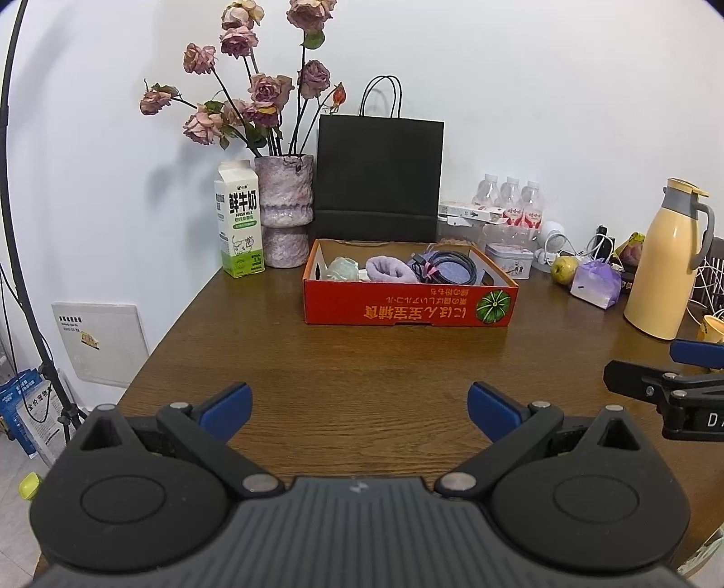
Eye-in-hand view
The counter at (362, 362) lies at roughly 41.9 centimetres from the camera.
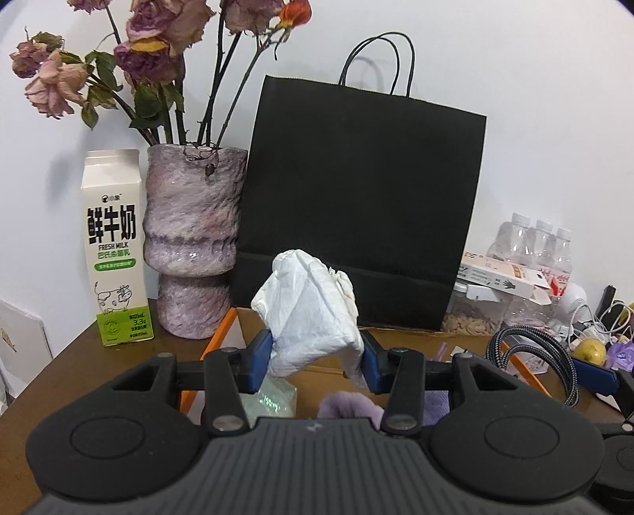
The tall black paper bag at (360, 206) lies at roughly 30.4 centimetres from the camera.
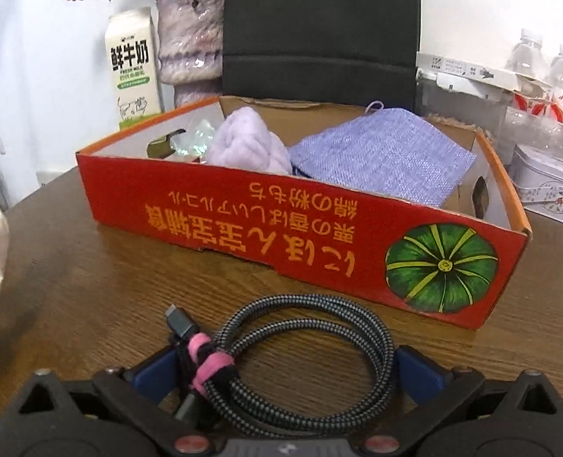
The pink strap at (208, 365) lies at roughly 11.4 centimetres from the camera.
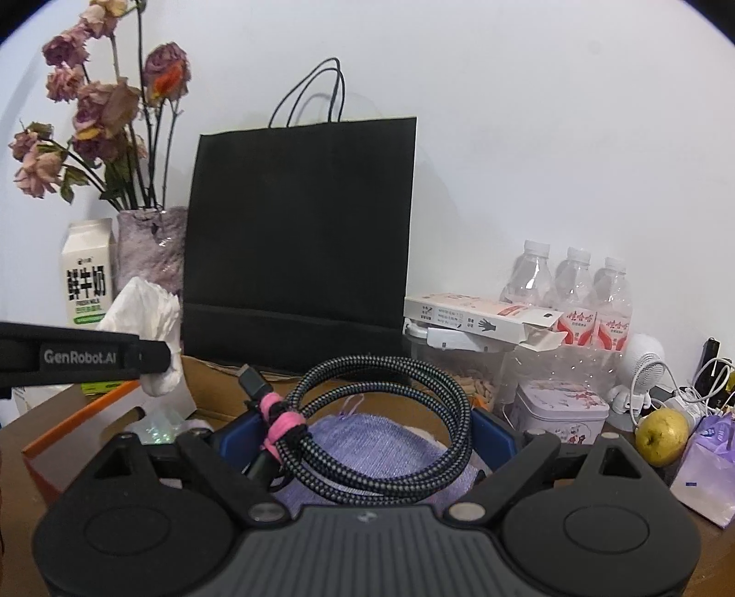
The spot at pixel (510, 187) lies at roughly 37.9 centimetres from the camera.
